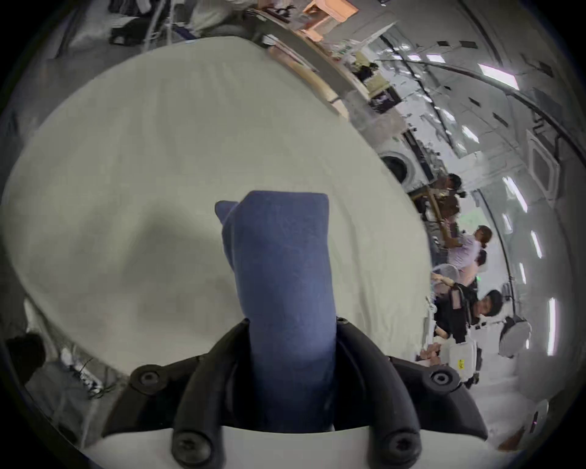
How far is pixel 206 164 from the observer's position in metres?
0.238

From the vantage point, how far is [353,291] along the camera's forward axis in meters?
0.378

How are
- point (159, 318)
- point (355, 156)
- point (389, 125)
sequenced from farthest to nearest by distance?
point (389, 125) > point (355, 156) > point (159, 318)

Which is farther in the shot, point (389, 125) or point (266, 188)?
point (389, 125)

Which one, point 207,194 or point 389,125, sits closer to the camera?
point 207,194

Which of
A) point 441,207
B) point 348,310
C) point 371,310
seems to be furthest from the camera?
point 441,207

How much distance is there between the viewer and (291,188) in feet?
1.120

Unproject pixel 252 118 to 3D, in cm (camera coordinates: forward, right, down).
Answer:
(32.9, -9.2, -26.3)

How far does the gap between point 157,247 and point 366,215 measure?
1.769 feet

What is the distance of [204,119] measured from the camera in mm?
249

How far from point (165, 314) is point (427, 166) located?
5.796 ft

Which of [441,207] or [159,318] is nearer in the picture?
[159,318]

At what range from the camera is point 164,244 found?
17.5 centimetres

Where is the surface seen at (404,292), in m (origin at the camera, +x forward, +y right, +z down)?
(0.596, 0.457, 0.236)

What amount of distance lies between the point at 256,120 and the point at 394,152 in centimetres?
129.2

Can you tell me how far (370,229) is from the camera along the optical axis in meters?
0.514

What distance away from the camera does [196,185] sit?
0.727 feet

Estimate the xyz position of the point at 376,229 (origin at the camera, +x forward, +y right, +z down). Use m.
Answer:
(0.545, 0.281, -0.020)

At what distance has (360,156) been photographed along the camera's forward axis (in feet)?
2.259

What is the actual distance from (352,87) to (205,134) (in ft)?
2.788

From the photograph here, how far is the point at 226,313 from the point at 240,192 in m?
0.182

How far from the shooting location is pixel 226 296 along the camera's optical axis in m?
0.210

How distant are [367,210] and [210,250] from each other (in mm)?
492
